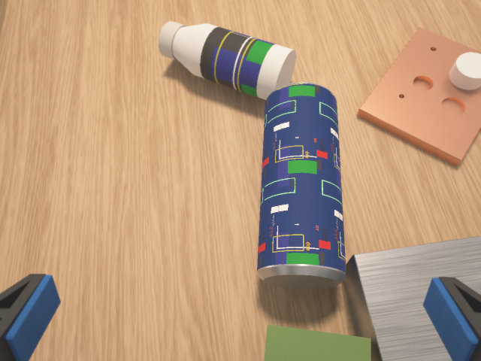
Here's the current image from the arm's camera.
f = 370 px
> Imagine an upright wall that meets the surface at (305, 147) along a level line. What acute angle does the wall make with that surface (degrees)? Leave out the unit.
87
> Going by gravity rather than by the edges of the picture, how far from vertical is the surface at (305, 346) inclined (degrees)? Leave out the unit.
90
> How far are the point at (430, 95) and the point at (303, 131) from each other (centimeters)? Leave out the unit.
13
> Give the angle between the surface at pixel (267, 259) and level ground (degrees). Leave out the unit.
51
